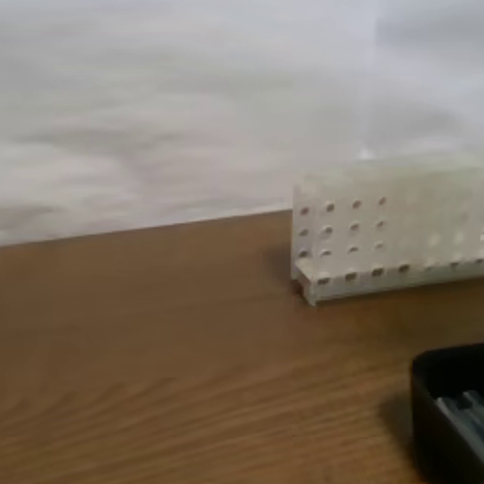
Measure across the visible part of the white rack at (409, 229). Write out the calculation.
Real span ≈ 10.0 cm
Edges: (401, 160), (419, 284)
Apparent span = √((419 − 401)² + (284 − 160)²) = 125 px
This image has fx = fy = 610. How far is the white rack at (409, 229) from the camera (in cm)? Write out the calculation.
Distance from the camera = focal length × real span ÷ apparent span = 610 × 10.0 ÷ 125 = 48.8 cm
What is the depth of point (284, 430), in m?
0.36
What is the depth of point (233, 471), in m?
0.33
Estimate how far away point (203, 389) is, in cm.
39.8
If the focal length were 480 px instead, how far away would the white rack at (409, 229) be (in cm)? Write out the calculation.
Distance from the camera = focal length × real span ÷ apparent span = 480 × 10.0 ÷ 125 = 38.4 cm
